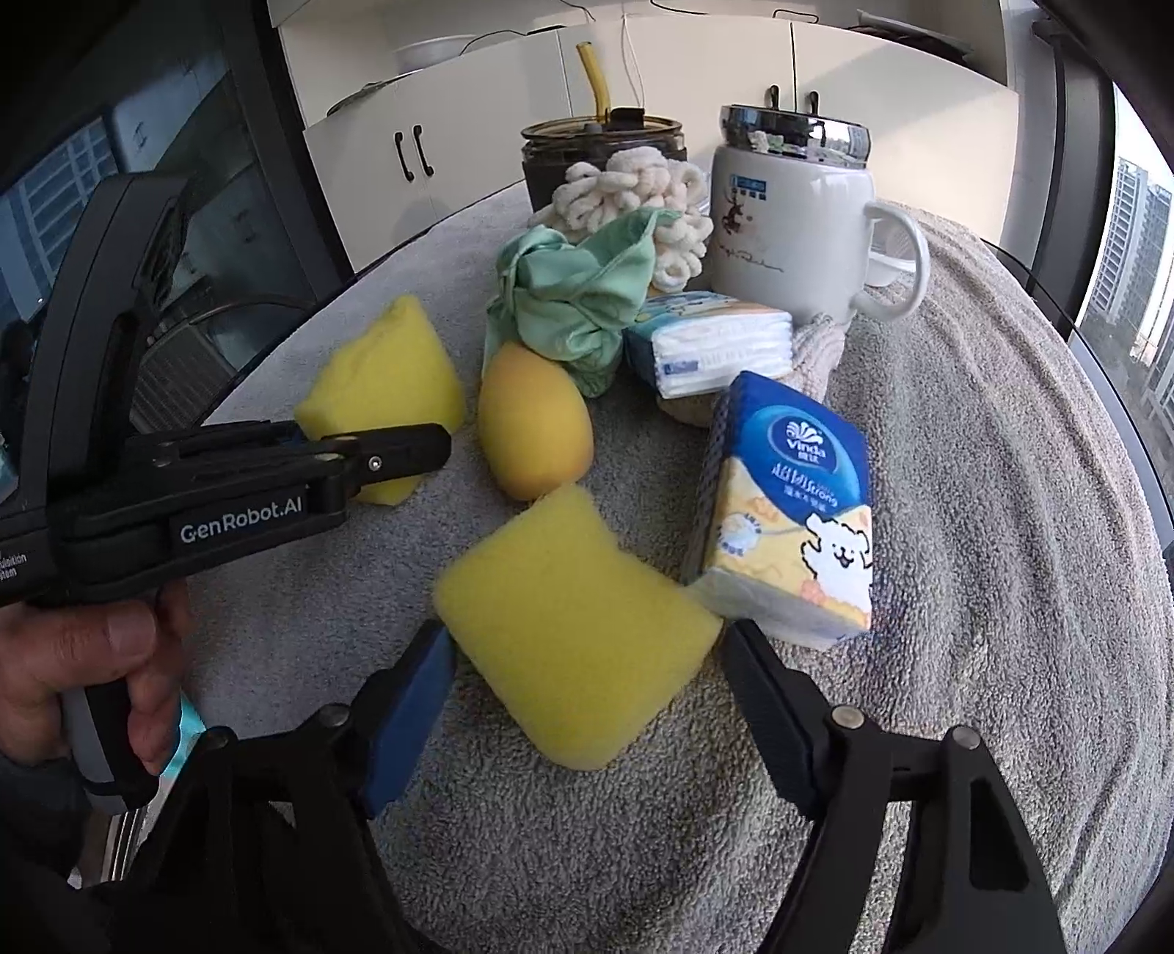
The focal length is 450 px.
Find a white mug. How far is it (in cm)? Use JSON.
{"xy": [797, 210], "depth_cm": 14.8}
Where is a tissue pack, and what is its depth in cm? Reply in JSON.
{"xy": [780, 548], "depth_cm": 9.9}
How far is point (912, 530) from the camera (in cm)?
13.0
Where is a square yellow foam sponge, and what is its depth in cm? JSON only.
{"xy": [580, 637], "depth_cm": 10.1}
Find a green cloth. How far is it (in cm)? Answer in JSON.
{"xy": [564, 299], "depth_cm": 12.8}
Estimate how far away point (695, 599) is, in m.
0.106
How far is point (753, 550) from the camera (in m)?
0.098
